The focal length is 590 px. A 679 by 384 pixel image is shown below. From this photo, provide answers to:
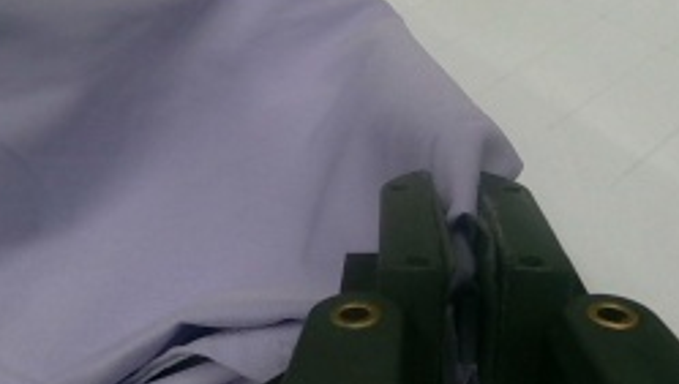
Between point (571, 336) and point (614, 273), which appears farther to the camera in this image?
point (614, 273)

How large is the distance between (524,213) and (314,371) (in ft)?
0.145

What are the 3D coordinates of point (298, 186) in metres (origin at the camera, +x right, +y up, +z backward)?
(-0.011, 0.001, -0.171)

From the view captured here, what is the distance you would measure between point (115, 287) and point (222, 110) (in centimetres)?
6.1

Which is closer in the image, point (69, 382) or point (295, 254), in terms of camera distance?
point (69, 382)

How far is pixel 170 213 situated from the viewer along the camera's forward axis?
7.15 inches

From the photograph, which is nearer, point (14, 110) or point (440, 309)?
point (440, 309)

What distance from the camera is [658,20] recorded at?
0.236 meters

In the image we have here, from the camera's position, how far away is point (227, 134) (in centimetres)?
18.7

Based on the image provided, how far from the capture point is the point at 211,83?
0.192m

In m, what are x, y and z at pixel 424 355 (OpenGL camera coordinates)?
(0.011, -0.022, -0.077)

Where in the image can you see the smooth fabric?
(454, 230)

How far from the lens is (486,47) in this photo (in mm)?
235

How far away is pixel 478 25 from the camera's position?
24.5 centimetres

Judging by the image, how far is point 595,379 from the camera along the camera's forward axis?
0.059m

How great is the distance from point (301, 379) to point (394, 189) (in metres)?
0.048

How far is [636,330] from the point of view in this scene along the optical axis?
0.064 m

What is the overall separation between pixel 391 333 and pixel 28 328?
0.134 m
